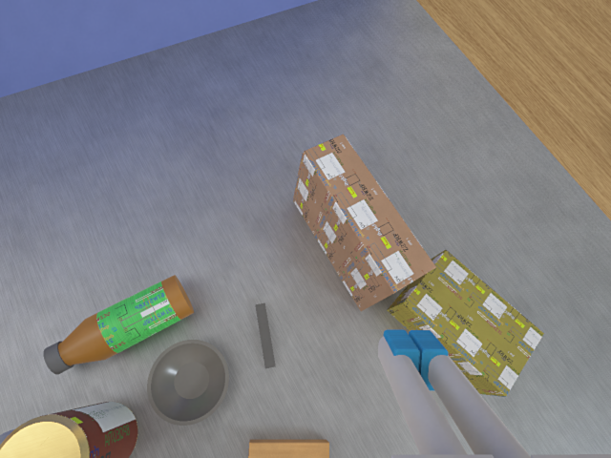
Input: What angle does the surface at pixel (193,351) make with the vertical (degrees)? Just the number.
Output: 48
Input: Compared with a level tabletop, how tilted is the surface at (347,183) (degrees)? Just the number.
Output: 0
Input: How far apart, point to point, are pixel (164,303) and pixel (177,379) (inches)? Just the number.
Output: 3
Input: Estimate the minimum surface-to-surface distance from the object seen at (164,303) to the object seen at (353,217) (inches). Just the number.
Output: 7
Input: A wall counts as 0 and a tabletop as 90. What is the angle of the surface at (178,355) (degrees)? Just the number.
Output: 47
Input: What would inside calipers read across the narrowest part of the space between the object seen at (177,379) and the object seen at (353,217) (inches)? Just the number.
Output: 7
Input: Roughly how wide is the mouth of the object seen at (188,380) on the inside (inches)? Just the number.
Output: 3
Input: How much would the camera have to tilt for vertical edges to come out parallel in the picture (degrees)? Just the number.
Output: 68
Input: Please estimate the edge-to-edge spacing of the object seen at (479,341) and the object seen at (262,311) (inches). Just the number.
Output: 6
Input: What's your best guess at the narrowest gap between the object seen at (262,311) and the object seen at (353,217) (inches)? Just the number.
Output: 4
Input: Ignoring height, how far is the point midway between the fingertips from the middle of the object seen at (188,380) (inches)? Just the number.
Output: 5
